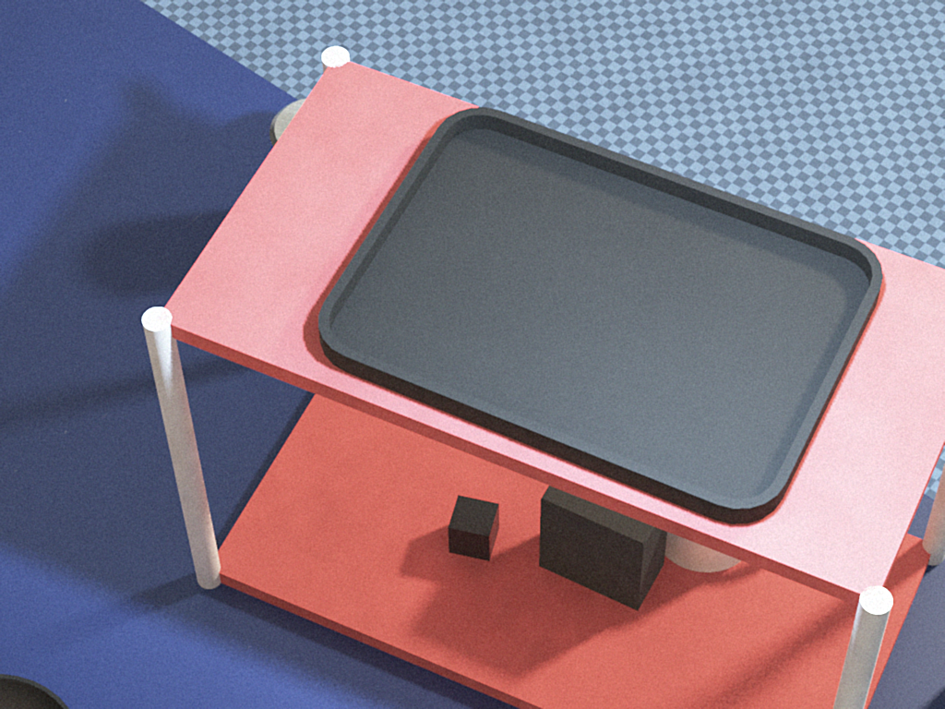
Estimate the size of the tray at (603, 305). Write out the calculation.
Real span ≈ 29.2 cm
Endpoints: (379, 216), (831, 397)
Span in the image = √((831 − 379)² + (397 − 216)²) = 487 px
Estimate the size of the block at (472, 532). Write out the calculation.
Real span ≈ 4.2 cm
Endpoints: (467, 556), (479, 499)
Span in the image = √((479 − 467)² + (556 − 499)²) = 58 px
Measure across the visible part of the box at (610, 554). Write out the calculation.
Real span ≈ 8.9 cm
Endpoints: (540, 526), (658, 573)
Span in the image = √((658 − 540)² + (573 − 526)²) = 127 px
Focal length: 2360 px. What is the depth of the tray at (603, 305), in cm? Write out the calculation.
Distance from the camera = focal length × real span / span in the image = 2360 × 29.2 / 487 = 141.5 cm
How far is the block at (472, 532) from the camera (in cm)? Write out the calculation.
Distance from the camera = focal length × real span / span in the image = 2360 × 4.2 / 58 = 170.9 cm
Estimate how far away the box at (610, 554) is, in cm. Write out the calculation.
Distance from the camera = focal length × real span / span in the image = 2360 × 8.9 / 127 = 165.4 cm
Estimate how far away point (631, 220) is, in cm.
143.1
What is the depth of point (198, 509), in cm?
155.6
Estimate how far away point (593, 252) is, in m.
1.417
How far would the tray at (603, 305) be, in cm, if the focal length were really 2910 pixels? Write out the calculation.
Distance from the camera = focal length × real span / span in the image = 2910 × 29.2 / 487 = 174.5 cm
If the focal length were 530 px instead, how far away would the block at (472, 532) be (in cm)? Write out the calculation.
Distance from the camera = focal length × real span / span in the image = 530 × 4.2 / 58 = 38.4 cm
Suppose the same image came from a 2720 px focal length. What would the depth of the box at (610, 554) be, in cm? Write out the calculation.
Distance from the camera = focal length × real span / span in the image = 2720 × 8.9 / 127 = 190.6 cm
